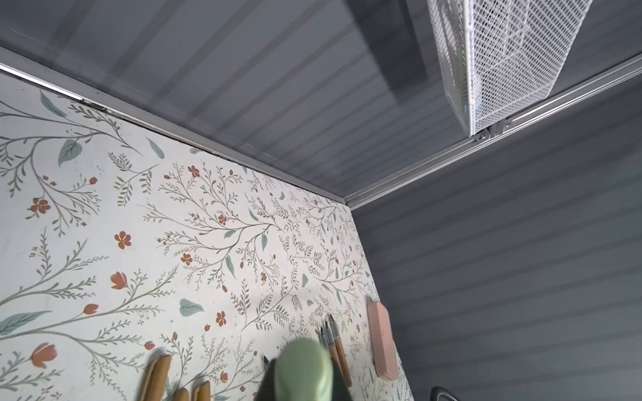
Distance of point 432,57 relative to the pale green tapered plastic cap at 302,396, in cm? 53.5 cm
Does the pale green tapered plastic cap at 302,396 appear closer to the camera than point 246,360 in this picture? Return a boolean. true
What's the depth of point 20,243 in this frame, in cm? 20.3 cm
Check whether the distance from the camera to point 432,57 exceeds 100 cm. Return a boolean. false
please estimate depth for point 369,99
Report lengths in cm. 53.9 cm
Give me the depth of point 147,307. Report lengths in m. 0.267 m
